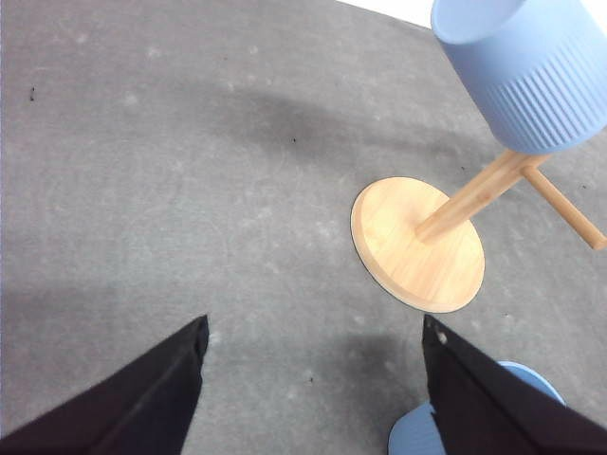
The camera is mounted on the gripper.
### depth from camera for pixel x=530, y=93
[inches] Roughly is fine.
about 9 in

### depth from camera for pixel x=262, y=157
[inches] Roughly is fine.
about 17 in

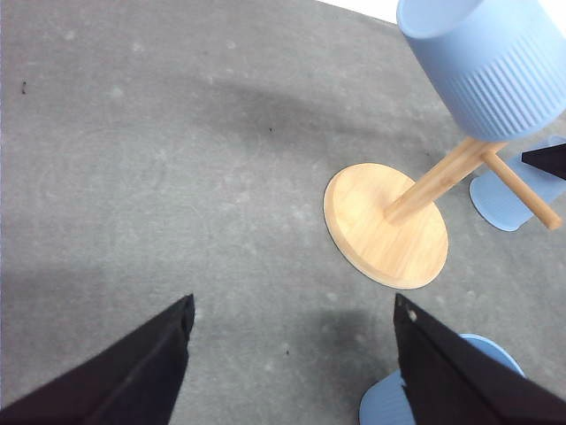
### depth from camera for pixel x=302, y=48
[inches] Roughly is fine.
about 22 in

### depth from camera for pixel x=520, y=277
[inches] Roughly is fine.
about 19 in

